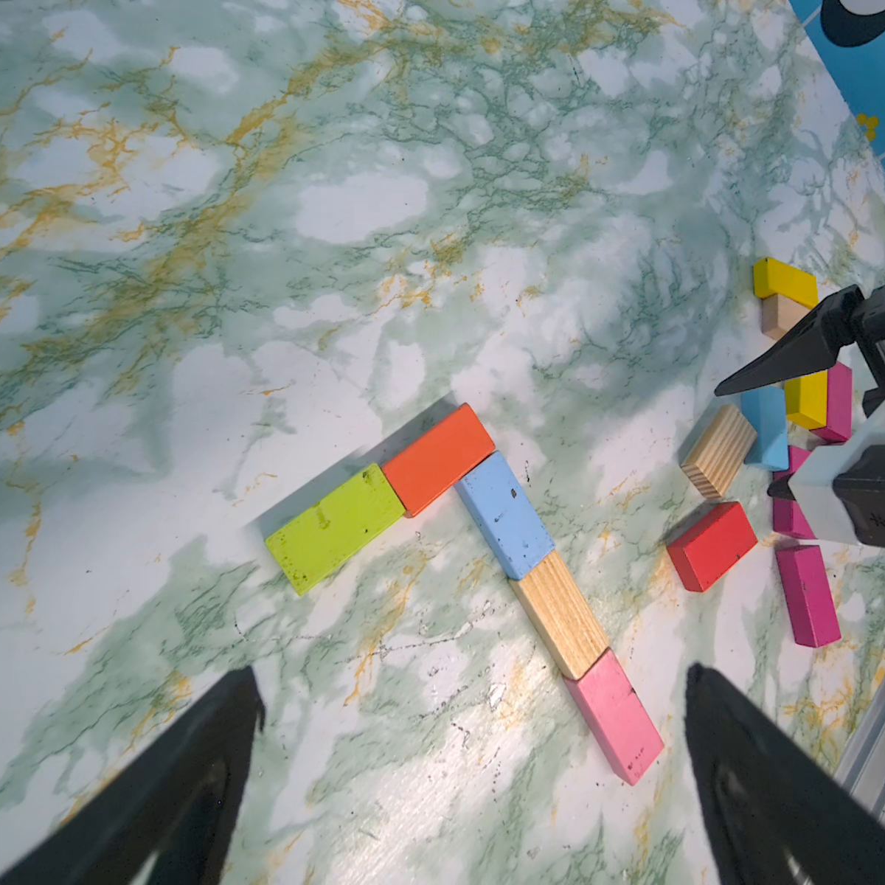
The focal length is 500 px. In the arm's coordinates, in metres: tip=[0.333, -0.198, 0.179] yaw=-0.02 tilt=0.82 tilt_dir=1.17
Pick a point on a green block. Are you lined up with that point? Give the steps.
Green block: pixel (313, 545)
Where the gripper would land, going straight down: (336, 618)
Error right in the picture ≈ -0.015 m
Error up in the picture ≈ 0.032 m
Picture right, in the arm's axes = (cos(yaw), sin(yaw)) = (cos(-0.02), sin(-0.02)) = (1.000, -0.020)
Picture up, in the arm's axes = (-sin(yaw), cos(yaw)) = (0.020, 1.000)
Move = error right * picture right + error up * picture up = -0.015 * (1.000, -0.020) + 0.032 * (0.020, 1.000) = (-0.014, 0.032) m
Target = tip + move = (0.333, -0.198) + (-0.014, 0.032) = (0.319, -0.166) m
Length of the move = sqrt((-0.014)^2 + 0.032^2) = 0.035 m
Lined up (within 0.02 m)? 0.035 >= 0.02, so no
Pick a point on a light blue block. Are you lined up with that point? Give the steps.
Light blue block: pixel (490, 490)
Where the gripper would land, going straight down: (336, 618)
Error right in the picture ≈ 0.076 m
Error up in the picture ≈ 0.060 m
Picture right, in the arm's axes = (cos(yaw), sin(yaw)) = (cos(-0.02), sin(-0.02)) = (1.000, -0.020)
Picture up, in the arm's axes = (-sin(yaw), cos(yaw)) = (0.020, 1.000)
Move = error right * picture right + error up * picture up = 0.076 * (1.000, -0.020) + 0.060 * (0.020, 1.000) = (0.077, 0.058) m
Target = tip + move = (0.333, -0.198) + (0.077, 0.058) = (0.410, -0.140) m
Length of the move = sqrt(0.077^2 + 0.058^2) = 0.096 m
Lined up (within 0.02 m)? 0.096 >= 0.02, so no
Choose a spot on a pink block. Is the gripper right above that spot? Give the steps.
Pink block: pixel (603, 692)
Where the gripper would land, going straight down: (336, 618)
Error right in the picture ≈ 0.143 m
Error up in the picture ≈ -0.039 m
Picture right, in the arm's axes = (cos(yaw), sin(yaw)) = (cos(-0.02), sin(-0.02)) = (1.000, -0.020)
Picture up, in the arm's axes = (-sin(yaw), cos(yaw)) = (0.020, 1.000)
Move = error right * picture right + error up * picture up = 0.143 * (1.000, -0.020) + (-0.039) * (0.020, 1.000) = (0.142, -0.042) m
Target = tip + move = (0.333, -0.198) + (0.142, -0.042) = (0.475, -0.240) m
Length of the move = sqrt(0.142^2 + (-0.042)^2) = 0.148 m
Lined up (within 0.02 m)? 0.148 >= 0.02, so no
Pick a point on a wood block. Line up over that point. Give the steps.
Wood block: pixel (554, 603)
Where the gripper would land, going straight down: (336, 618)
Error right in the picture ≈ 0.114 m
Error up in the picture ≈ 0.004 m
Picture right, in the arm's axes = (cos(yaw), sin(yaw)) = (cos(-0.02), sin(-0.02)) = (1.000, -0.020)
Picture up, in the arm's axes = (-sin(yaw), cos(yaw)) = (0.020, 1.000)
Move = error right * picture right + error up * picture up = 0.114 * (1.000, -0.020) + 0.004 * (0.020, 1.000) = (0.114, 0.002) m
Target = tip + move = (0.333, -0.198) + (0.114, 0.002) = (0.447, -0.196) m
Length of the move = sqrt(0.114^2 + 0.002^2) = 0.114 m
Lined up before moving (within 0.02 m)? 0.114 >= 0.02, so no
